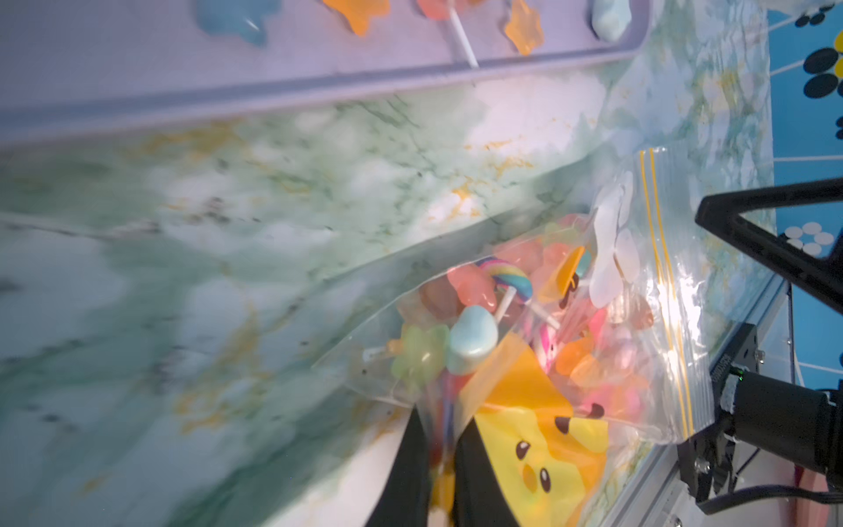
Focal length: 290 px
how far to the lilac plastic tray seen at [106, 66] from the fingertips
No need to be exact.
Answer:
Estimated at 12cm.
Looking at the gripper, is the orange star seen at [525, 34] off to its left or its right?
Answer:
Right, judging by the image.
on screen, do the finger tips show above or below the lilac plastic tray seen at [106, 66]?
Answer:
In the photo, the finger tips are below the lilac plastic tray seen at [106, 66].
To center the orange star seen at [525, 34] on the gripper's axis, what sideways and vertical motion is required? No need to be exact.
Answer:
You'd move 4cm to the right and 11cm up.
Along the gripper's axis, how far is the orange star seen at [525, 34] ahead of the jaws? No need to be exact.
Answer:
The orange star seen at [525, 34] is 10cm ahead.
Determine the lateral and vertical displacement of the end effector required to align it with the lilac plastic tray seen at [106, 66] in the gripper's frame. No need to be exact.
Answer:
Shift 8cm to the left and 9cm up.
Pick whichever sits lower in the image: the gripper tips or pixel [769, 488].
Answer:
Pixel [769, 488] is lower in the image.
